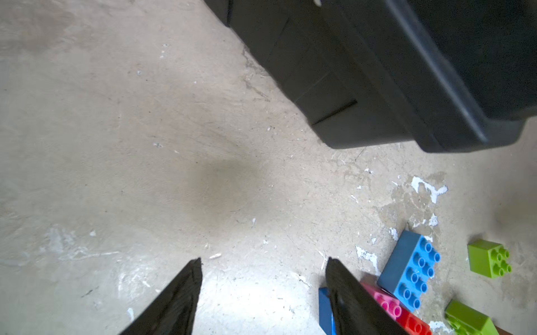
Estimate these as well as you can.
which is deeper the long blue brick or the black toolbox
1. the black toolbox
2. the long blue brick

2.

I'm curious how long the long blue brick is.
1. 62 mm
2. 33 mm

1.

In the actual world, the black toolbox at pixel (406, 72) is how far from the long blue brick at pixel (410, 269)?
1. 725 mm
2. 368 mm
3. 187 mm

3.

